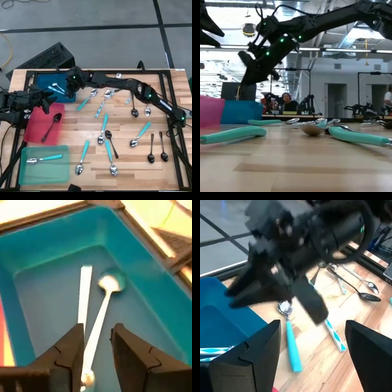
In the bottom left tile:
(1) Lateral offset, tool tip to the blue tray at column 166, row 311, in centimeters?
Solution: right 9.8 cm
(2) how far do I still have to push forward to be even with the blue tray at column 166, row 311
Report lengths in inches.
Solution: about 4.2 in
